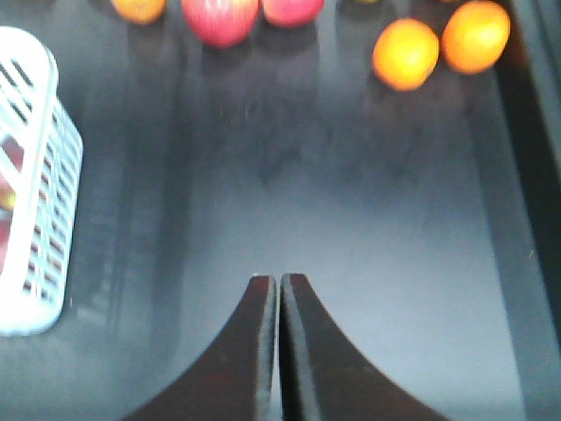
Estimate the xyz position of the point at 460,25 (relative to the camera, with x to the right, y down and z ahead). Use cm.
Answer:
(20.8, -21.5, 54.2)

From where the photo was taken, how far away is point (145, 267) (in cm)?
50.1

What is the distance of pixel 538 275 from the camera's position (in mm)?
498

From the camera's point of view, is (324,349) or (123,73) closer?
(324,349)

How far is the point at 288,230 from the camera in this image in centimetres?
51.7

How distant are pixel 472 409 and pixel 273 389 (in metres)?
0.417

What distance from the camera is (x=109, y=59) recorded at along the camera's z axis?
0.604 metres

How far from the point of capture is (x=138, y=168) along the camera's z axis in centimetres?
54.5

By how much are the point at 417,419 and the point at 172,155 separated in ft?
1.698

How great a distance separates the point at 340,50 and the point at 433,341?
0.368 m

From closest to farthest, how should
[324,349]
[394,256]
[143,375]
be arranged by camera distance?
[324,349] < [143,375] < [394,256]

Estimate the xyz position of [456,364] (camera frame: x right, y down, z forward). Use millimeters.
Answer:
(171, 149, 468)

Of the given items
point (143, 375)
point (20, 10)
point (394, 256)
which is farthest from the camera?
point (20, 10)

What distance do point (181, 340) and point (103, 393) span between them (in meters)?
0.084

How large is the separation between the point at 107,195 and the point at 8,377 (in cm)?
20.3

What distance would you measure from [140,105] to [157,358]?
11.80 inches

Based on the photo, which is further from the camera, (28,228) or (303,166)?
(303,166)

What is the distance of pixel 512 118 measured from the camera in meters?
0.552

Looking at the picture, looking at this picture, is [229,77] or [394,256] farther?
[229,77]

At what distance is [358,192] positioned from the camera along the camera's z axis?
53.3 cm

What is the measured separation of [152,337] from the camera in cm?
47.6

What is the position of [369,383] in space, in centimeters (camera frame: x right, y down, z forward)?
(1.3, 2.6, 7.3)

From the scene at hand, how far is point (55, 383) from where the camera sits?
1.508 ft
